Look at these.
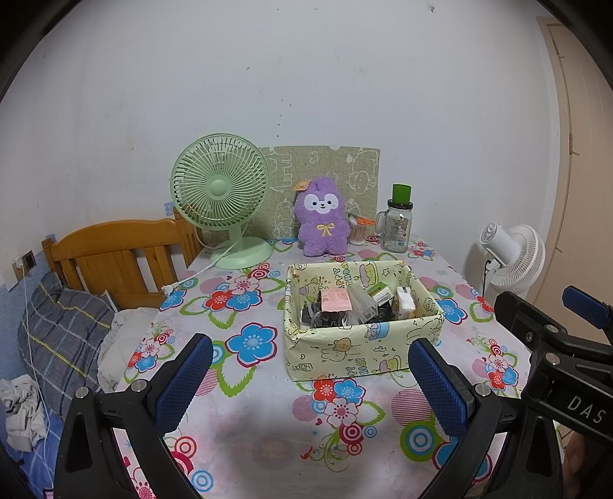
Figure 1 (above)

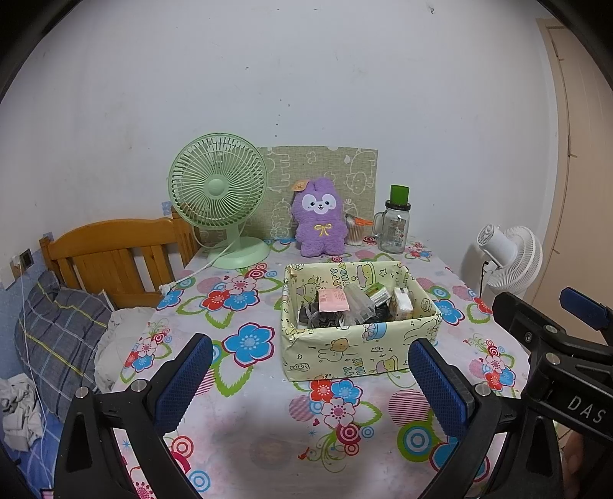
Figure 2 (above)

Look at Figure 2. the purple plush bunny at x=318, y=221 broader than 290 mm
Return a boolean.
false
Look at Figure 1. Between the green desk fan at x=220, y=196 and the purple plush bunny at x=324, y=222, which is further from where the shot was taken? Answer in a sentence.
Between the purple plush bunny at x=324, y=222 and the green desk fan at x=220, y=196, the one lying at greater depth is the purple plush bunny.
